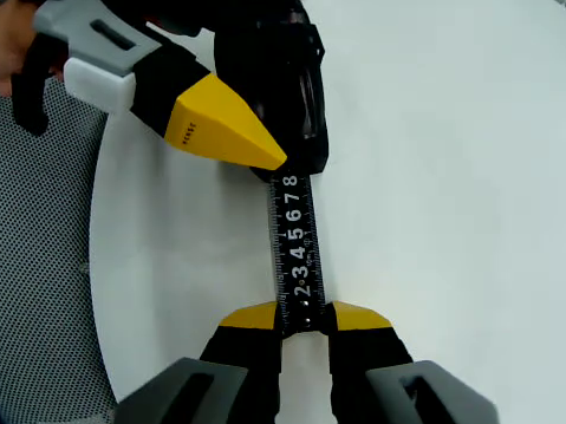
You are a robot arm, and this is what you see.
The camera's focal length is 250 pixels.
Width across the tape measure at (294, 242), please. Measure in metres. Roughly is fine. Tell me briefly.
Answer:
The estimated width of the tape measure at (294, 242) is 0.02 m.
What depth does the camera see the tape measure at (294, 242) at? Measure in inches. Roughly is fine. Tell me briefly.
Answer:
Along the camera's viewing axis, the tape measure at (294, 242) is 5 in out.
